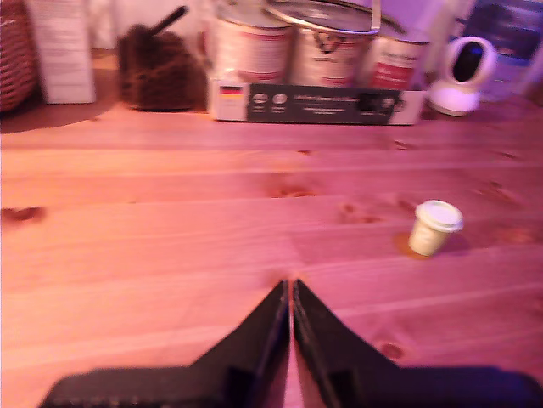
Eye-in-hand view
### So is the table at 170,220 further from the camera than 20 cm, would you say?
Yep

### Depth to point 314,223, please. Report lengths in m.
About 0.362 m.

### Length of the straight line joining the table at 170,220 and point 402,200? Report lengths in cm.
About 24.4 cm apart.

